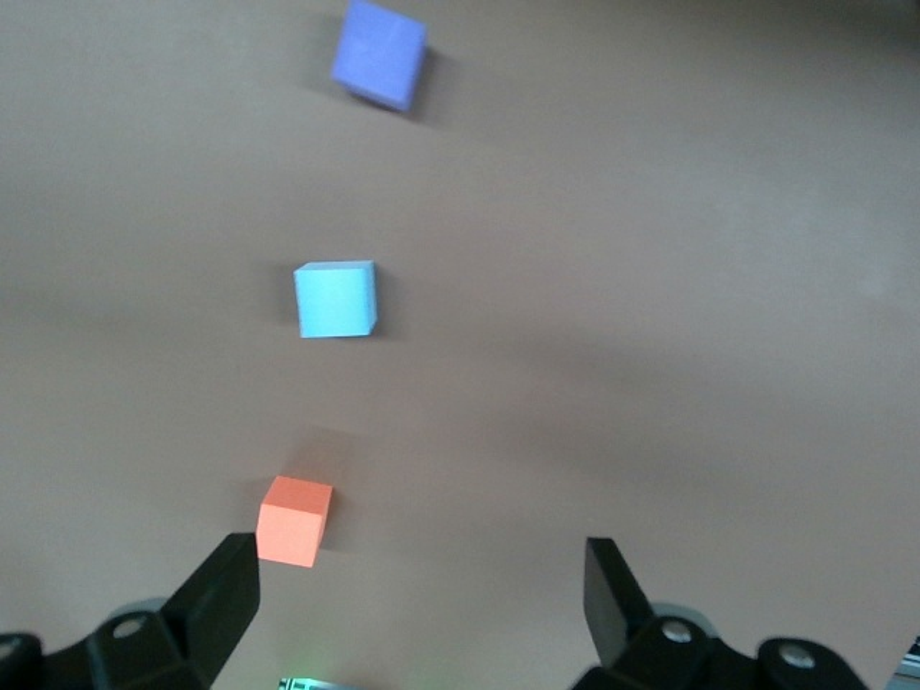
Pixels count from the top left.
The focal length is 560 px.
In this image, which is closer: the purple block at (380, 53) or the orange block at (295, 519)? The closer one is the purple block.
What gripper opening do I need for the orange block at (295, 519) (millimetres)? Around 66 millimetres across.
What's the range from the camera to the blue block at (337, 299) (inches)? 19.3 inches, roughly.
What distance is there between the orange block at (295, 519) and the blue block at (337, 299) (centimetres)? 22.9 centimetres or so.
